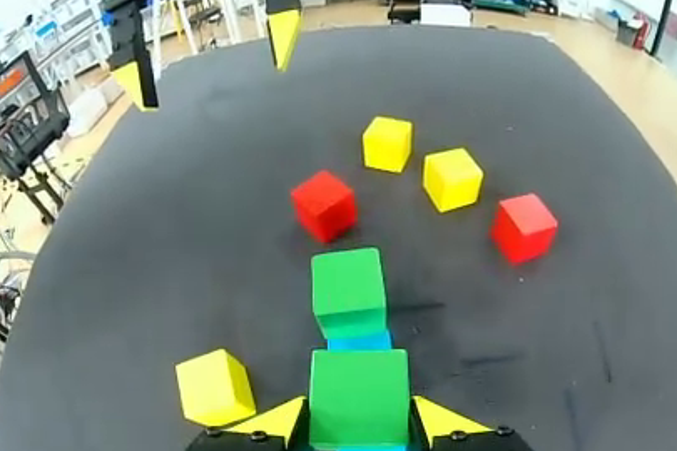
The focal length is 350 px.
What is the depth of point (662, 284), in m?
0.203
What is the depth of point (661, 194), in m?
0.253
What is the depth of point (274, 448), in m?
0.068
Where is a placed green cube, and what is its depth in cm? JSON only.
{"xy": [348, 291], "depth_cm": 14.7}
